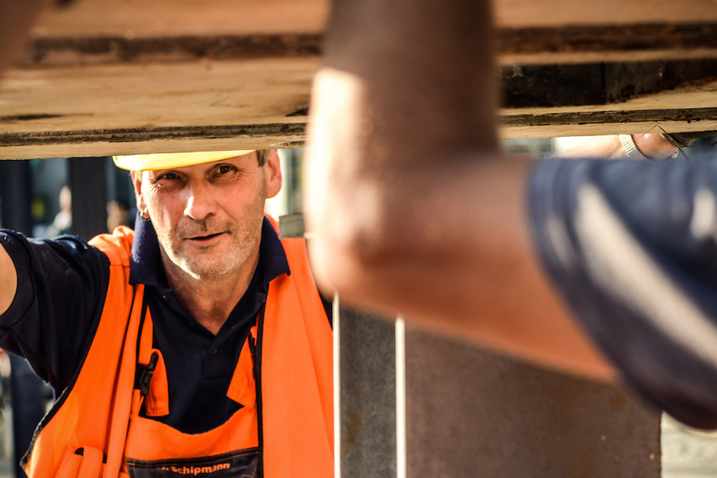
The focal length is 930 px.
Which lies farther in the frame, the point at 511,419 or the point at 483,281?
the point at 511,419

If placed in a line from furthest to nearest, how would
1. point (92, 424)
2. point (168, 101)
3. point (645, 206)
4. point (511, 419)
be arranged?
point (92, 424) > point (511, 419) > point (168, 101) > point (645, 206)

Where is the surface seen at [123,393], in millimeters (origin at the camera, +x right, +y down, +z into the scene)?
(-608, 400, 2387)

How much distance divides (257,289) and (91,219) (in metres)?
1.92

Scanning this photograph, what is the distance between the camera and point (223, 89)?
1205 millimetres

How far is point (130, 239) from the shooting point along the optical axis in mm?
2956

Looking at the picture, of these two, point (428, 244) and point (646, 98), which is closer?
point (428, 244)

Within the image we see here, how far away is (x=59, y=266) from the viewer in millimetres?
2547

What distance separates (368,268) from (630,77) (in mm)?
903

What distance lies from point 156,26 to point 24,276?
64.9 inches

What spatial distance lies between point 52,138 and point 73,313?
105 centimetres

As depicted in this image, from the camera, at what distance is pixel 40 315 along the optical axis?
243 cm

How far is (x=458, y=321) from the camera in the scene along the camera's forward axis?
0.73 metres

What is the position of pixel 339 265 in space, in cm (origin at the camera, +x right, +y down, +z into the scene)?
(-2, 2, 72)

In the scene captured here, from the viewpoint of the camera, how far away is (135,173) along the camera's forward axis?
2.91 metres

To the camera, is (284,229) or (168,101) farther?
(284,229)

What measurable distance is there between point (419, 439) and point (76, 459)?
109cm

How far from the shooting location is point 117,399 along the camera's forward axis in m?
2.38

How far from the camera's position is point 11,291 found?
2359 millimetres

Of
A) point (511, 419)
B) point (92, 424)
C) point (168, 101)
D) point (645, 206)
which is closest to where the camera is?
point (645, 206)

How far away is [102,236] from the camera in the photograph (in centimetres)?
292

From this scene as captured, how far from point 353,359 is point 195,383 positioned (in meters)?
0.78

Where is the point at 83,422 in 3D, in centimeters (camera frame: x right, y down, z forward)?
(-71, 47, 237)
